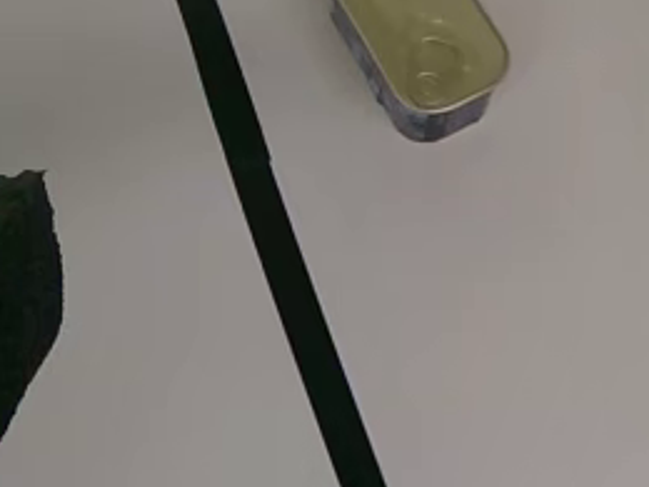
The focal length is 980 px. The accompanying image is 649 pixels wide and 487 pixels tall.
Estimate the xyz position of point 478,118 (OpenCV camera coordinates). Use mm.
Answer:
(73, -60, 463)

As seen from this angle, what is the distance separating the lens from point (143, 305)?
0.452 m

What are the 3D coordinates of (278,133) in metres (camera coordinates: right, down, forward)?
(-0.021, -0.053, 0.471)

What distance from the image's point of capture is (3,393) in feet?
0.359

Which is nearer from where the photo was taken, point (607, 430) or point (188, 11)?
point (607, 430)

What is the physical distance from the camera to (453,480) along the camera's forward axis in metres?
0.428

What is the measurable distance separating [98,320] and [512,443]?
18.8 cm

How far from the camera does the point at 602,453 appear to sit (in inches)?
16.87

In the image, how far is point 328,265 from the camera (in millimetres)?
454

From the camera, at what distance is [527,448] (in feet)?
1.412

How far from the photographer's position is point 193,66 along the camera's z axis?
482 mm

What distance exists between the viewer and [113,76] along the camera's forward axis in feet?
1.579

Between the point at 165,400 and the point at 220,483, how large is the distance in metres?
0.042

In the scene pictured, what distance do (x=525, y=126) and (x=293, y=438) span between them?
18.0cm

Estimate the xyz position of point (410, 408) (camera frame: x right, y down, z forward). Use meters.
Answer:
(0.038, 0.071, 0.436)

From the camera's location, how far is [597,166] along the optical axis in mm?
463

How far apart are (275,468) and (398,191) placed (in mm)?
134

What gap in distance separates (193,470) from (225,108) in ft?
0.538

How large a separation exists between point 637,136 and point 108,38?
0.862ft
